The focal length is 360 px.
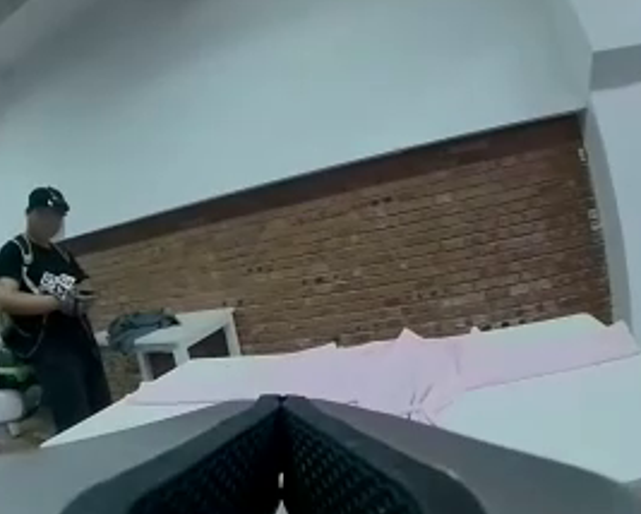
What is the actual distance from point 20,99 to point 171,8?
163.5cm

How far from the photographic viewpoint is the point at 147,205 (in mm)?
2068

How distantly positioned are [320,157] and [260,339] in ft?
3.657

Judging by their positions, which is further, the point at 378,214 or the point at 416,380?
the point at 378,214

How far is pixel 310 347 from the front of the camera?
6.766 feet

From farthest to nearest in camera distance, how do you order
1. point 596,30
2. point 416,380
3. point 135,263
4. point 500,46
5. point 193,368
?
point 135,263
point 500,46
point 596,30
point 193,368
point 416,380

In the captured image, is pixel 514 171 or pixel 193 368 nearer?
pixel 193 368

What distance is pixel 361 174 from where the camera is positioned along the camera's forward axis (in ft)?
6.202

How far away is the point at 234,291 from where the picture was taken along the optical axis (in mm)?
2130

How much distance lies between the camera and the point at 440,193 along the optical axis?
1.813 metres

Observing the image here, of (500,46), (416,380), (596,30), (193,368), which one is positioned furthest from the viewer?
(500,46)

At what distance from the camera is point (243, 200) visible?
2.053 m

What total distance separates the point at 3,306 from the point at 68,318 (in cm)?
29.9

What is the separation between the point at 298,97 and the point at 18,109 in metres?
2.483

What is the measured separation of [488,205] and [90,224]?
8.146 feet

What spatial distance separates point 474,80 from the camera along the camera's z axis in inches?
62.62

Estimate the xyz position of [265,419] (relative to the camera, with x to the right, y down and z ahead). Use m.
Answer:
(-0.016, 0.049, 0.105)

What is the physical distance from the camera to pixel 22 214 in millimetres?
2354

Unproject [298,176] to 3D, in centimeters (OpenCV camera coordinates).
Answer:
(-11.0, -42.1, 186.0)

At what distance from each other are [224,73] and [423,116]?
1128 mm

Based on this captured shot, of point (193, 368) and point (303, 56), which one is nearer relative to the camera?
point (193, 368)

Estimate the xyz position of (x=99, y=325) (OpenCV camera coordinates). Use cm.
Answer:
(-164.3, 54.5, 241.9)

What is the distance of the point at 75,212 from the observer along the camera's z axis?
2.211 metres
